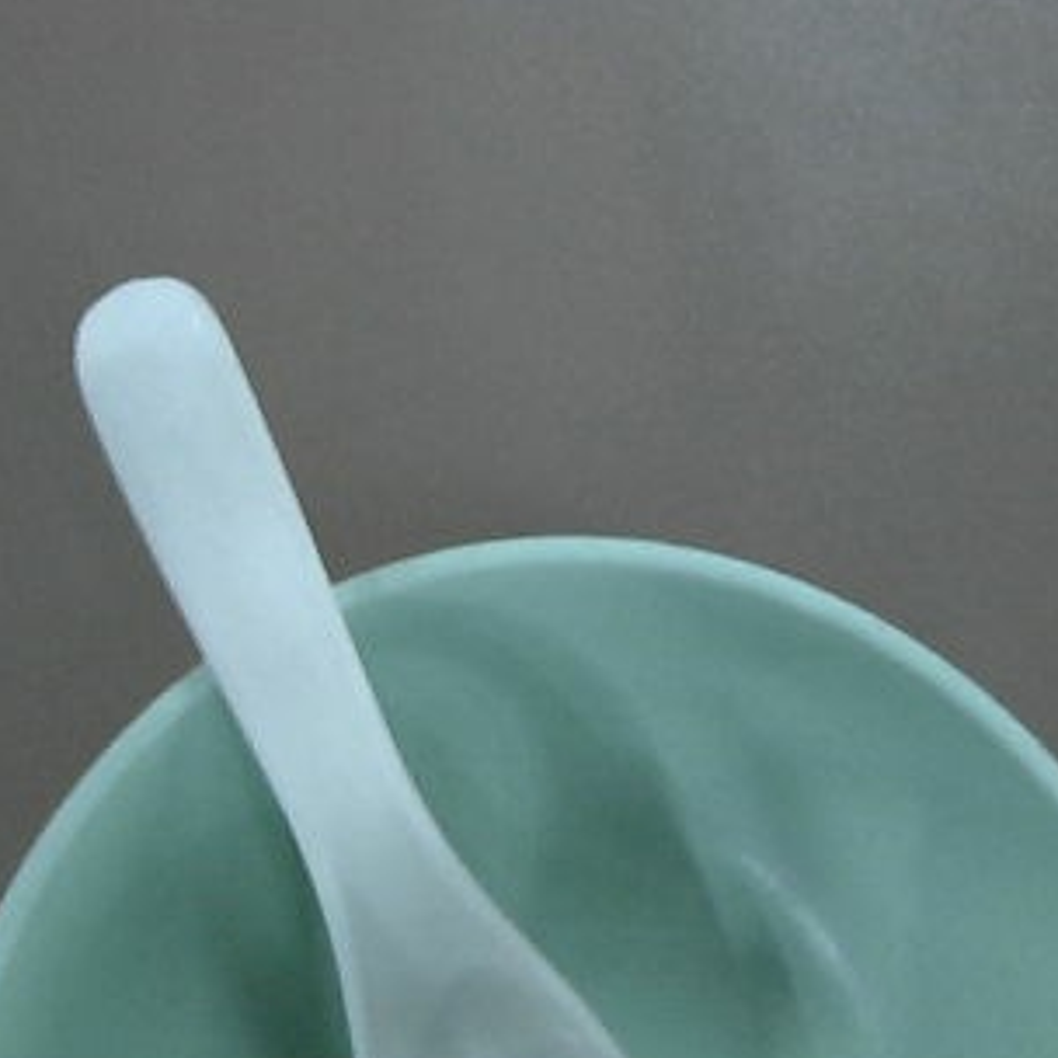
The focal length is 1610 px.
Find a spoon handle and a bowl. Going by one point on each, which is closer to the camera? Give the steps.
Spoon handle: at (165, 388), depth ~ 22.3 cm
Bowl: at (885, 969), depth ~ 19.8 cm
Compare the depths: 19.8 < 22.3
Closer to the camera: bowl
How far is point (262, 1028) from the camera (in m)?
0.20
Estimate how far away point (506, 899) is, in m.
0.21
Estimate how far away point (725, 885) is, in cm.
21.0
